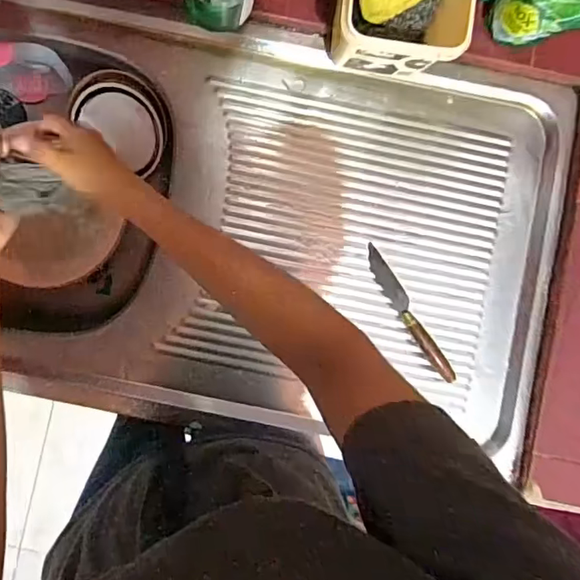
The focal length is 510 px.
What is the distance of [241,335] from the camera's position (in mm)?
609

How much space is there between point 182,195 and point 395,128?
289 mm

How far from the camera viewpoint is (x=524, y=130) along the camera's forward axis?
2.197 ft

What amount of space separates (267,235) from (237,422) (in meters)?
0.222

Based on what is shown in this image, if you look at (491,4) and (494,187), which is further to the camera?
(494,187)

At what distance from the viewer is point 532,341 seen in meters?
0.683

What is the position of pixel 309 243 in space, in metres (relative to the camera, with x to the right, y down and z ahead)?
(0.017, -0.060, 0.631)

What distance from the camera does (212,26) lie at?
0.571 m

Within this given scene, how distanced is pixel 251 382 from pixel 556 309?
373 mm

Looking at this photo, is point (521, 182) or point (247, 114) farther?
point (521, 182)

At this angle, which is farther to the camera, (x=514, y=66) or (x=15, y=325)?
(x=514, y=66)

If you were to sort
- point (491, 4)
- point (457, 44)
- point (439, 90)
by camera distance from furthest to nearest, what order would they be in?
point (439, 90), point (491, 4), point (457, 44)

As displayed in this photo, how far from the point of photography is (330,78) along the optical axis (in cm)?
62.9

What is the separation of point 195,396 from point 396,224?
32.2cm

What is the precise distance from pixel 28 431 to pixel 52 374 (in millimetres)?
789

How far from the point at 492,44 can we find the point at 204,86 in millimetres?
348

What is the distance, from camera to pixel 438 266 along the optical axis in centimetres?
67.0

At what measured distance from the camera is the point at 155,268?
0.613m

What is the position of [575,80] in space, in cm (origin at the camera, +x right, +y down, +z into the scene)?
(32.2, -24.9, 63.5)

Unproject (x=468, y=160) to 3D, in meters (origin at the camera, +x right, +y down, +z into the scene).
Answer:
(0.219, -0.171, 0.685)

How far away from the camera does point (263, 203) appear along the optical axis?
0.621 meters

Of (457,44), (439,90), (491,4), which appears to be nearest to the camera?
(457,44)

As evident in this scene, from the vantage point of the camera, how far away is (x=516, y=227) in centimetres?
67.7
